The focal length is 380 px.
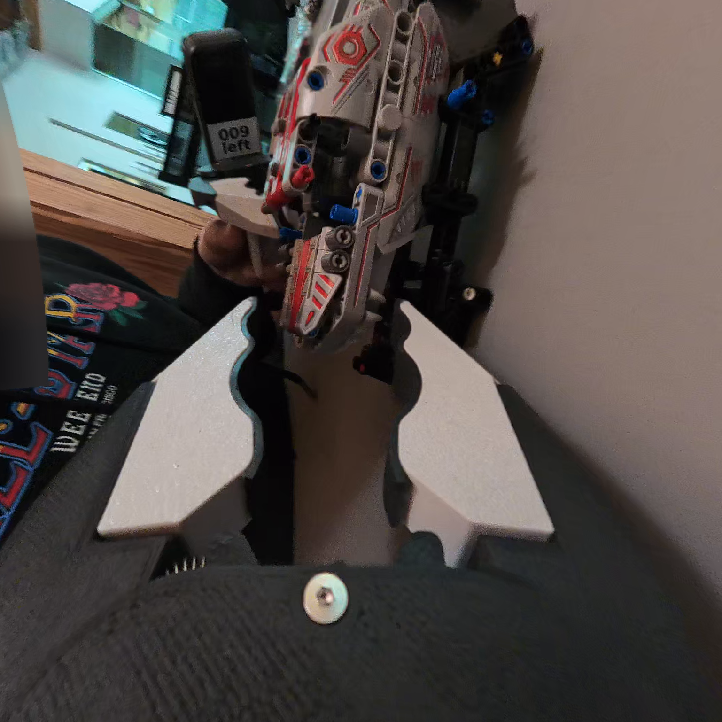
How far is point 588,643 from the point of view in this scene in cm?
5.2

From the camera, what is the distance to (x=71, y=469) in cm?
6.7

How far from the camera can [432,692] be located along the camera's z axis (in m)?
0.046

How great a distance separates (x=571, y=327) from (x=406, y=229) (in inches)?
2.42

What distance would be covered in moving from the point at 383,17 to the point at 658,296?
0.117m

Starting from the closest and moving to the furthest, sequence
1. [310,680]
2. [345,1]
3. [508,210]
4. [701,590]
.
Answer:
1. [310,680]
2. [701,590]
3. [508,210]
4. [345,1]

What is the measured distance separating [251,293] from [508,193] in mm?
239

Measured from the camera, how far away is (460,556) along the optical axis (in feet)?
0.229

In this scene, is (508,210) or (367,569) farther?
(508,210)

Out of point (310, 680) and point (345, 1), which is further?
point (345, 1)

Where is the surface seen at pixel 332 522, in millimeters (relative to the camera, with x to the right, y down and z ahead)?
(-18, 91, 224)

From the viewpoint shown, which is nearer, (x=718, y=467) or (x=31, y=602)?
(x=31, y=602)

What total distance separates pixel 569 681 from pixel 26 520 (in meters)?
0.080

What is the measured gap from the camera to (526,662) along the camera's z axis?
0.049 meters

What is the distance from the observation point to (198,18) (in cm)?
414.7

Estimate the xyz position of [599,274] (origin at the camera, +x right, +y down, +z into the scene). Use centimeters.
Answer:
(7.1, -2.7, 12.0)

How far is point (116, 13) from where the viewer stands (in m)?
3.925

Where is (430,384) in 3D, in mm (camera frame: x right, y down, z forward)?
(16, 5, 94)

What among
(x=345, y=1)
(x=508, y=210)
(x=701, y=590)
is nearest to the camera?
(x=701, y=590)

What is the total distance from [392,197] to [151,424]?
0.101 meters

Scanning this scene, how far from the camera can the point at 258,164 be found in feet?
0.869

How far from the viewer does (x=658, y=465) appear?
100 millimetres

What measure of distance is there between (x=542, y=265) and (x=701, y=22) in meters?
0.072
